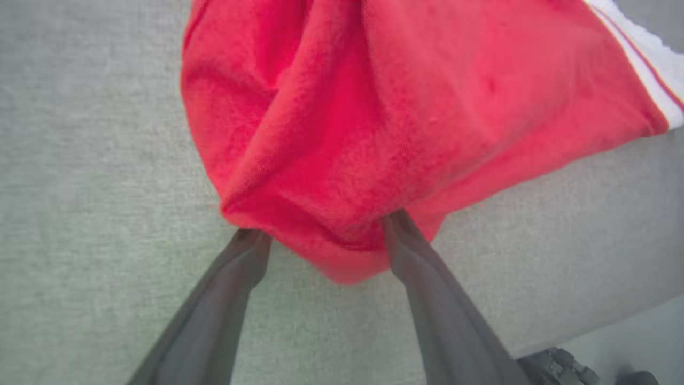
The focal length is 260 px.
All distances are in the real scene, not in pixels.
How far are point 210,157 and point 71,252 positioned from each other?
67mm

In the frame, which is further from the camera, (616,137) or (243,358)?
(616,137)

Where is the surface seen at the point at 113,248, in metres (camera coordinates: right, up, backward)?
(-0.092, -0.026, -0.103)

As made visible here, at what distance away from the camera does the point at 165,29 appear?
0.382 feet

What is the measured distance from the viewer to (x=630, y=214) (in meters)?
0.170

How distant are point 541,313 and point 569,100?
0.420ft

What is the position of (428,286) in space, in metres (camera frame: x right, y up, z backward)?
(0.022, -0.026, -0.066)

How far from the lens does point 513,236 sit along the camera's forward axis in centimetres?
14.9

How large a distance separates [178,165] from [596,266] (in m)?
0.244

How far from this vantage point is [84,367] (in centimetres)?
9.8

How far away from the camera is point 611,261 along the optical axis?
0.528 feet

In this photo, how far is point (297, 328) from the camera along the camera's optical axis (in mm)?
119

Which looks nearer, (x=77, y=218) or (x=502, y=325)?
(x=77, y=218)

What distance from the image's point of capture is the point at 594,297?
155 millimetres

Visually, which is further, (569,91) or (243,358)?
(569,91)

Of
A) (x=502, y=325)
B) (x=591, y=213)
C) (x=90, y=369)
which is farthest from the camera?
(x=591, y=213)

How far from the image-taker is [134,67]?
11.1 cm

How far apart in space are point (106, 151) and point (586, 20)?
0.920 feet

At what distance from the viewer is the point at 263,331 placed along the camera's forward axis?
116 millimetres

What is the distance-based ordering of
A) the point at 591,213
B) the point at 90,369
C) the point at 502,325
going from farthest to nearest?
the point at 591,213 → the point at 502,325 → the point at 90,369

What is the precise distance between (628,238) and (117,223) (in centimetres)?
29.5

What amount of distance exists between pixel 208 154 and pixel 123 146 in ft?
0.121

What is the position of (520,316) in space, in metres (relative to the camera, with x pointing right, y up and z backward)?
(0.101, -0.074, -0.142)
